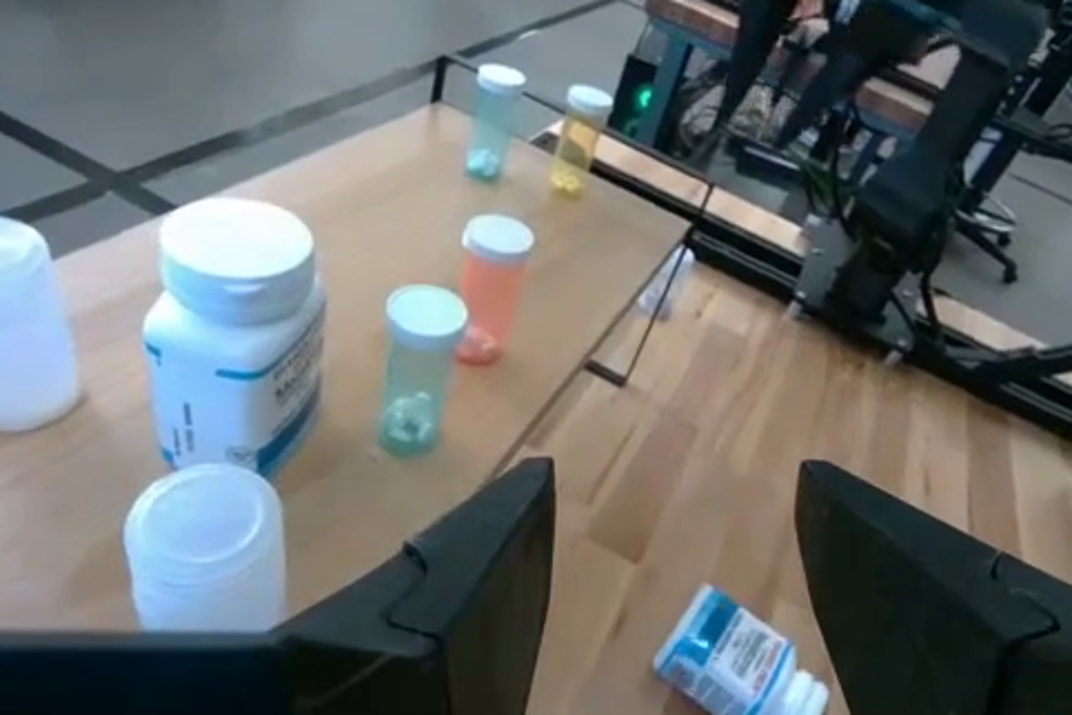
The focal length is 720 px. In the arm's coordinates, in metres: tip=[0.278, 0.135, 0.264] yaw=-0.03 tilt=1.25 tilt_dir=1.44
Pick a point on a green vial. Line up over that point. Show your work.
Green vial: at (422, 365)
Spot straight below the gripper: below the picture
Offset right in the picture ≈ -0.055 m
Offset up in the picture ≈ 0.112 m
Picture right, in the arm's axes = (cos(yaw), sin(yaw)) = (cos(-0.03), sin(-0.03)) = (1.000, -0.030)
Picture up, in the arm's axes = (-sin(yaw), cos(yaw)) = (0.030, 1.000)
Move = offset right · picture right + offset up · picture up = -0.055 · (1.000, -0.030) + 0.112 · (0.030, 1.000) = (-0.052, 0.114) m
Target = tip + move = (0.278, 0.135) + (-0.052, 0.114) = (0.226, 0.249) m
Distance to move = √((-0.052)² + 0.114²) = 0.125 m
Lined up before moving (within 0.02 m)? 0.125 ≥ 0.02, so no
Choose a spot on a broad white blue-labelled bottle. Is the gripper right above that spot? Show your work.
Broad white blue-labelled bottle: at (238, 331)
Spot straight below the gripper: below the picture
Offset right in the picture ≈ -0.104 m
Offset up in the picture ≈ 0.089 m
Picture right, in the arm's axes = (cos(yaw), sin(yaw)) = (cos(-0.03), sin(-0.03)) = (1.000, -0.030)
Picture up, in the arm's axes = (-sin(yaw), cos(yaw)) = (0.030, 1.000)
Move = offset right · picture right + offset up · picture up = -0.104 · (1.000, -0.030) + 0.089 · (0.030, 1.000) = (-0.101, 0.092) m
Target = tip + move = (0.278, 0.135) + (-0.101, 0.092) = (0.177, 0.227) m
Distance to move = √((-0.101)² + 0.092²) = 0.137 m
Lined up (within 0.02 m)? 0.137 ≥ 0.02, so no
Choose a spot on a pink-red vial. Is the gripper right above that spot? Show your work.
Pink-red vial: at (491, 287)
Spot straight below the gripper: below the picture
Offset right in the picture ≈ -0.040 m
Offset up in the picture ≈ 0.172 m
Picture right, in the arm's axes = (cos(yaw), sin(yaw)) = (cos(-0.03), sin(-0.03)) = (1.000, -0.030)
Picture up, in the arm's axes = (-sin(yaw), cos(yaw)) = (0.030, 1.000)
Move = offset right · picture right + offset up · picture up = -0.040 · (1.000, -0.030) + 0.172 · (0.030, 1.000) = (-0.035, 0.173) m
Target = tip + move = (0.278, 0.135) + (-0.035, 0.173) = (0.243, 0.308) m
Distance to move = √((-0.035)² + 0.173²) = 0.177 m
Lined up (within 0.02 m)? 0.177 ≥ 0.02, so no
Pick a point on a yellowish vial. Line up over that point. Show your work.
Yellowish vial: at (587, 134)
Spot straight below the gripper: below the picture
Offset right in the picture ≈ -0.008 m
Offset up in the picture ≈ 0.348 m
Picture right, in the arm's axes = (cos(yaw), sin(yaw)) = (cos(-0.03), sin(-0.03)) = (1.000, -0.030)
Picture up, in the arm's axes = (-sin(yaw), cos(yaw)) = (0.030, 1.000)
Move = offset right · picture right + offset up · picture up = -0.008 · (1.000, -0.030) + 0.348 · (0.030, 1.000) = (0.002, 0.348) m
Target = tip + move = (0.278, 0.135) + (0.002, 0.348) = (0.280, 0.483) m
Distance to move = √(0.002² + 0.348²) = 0.348 m
Lined up before moving (within 0.02 m)? 0.348 ≥ 0.02, so no
